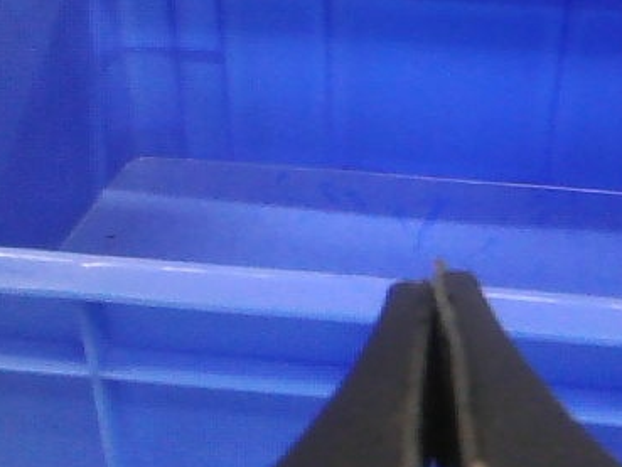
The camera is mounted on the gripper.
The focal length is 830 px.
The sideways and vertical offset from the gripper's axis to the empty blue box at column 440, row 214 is 0.008m right and 0.160m down.
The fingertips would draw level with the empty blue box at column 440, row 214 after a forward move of 0.344m.
